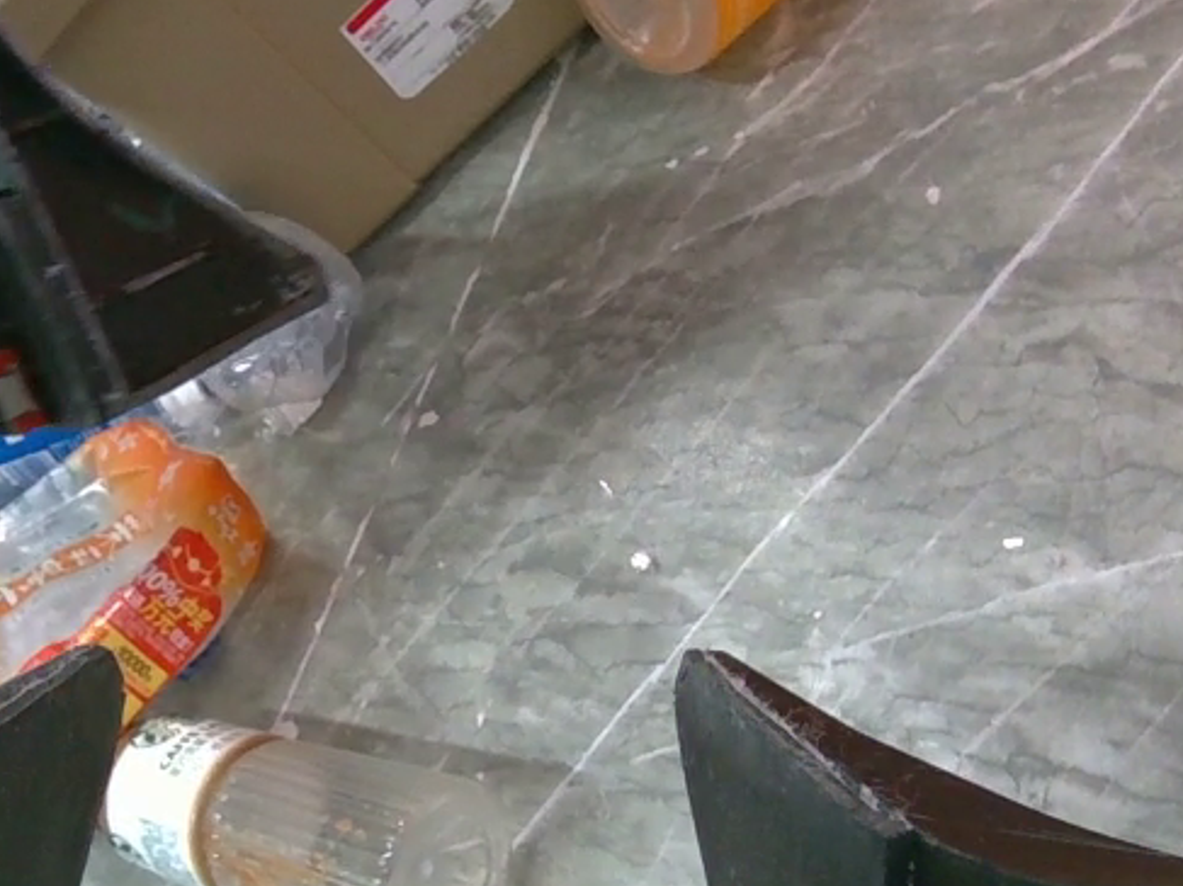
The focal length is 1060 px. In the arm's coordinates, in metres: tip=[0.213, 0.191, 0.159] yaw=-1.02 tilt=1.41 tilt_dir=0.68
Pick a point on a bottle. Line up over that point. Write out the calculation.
Bottle: at (338, 841)
Spot straight below the gripper: (797, 853)
Gap right in the image ≈ -0.100 m
Gap up in the image ≈ 0.006 m
Image right, in the arm's axes = (cos(yaw), sin(yaw)) = (cos(-1.02), sin(-1.02)) = (0.523, -0.852)
Image up, in the arm's axes = (-sin(yaw), cos(yaw)) = (0.852, 0.523)
Move = gap right × image right + gap up × image up = -0.100 × (0.523, -0.852) + 0.006 × (0.852, 0.523) = (-0.047, 0.088) m
New position = tip + move = (0.213, 0.191) + (-0.047, 0.088) = (0.166, 0.279) m
Distance to move = √((-0.047)² + 0.088²) = 0.100 m
Already lined up (within 0.02 m)? 0.100 ≥ 0.02, so no
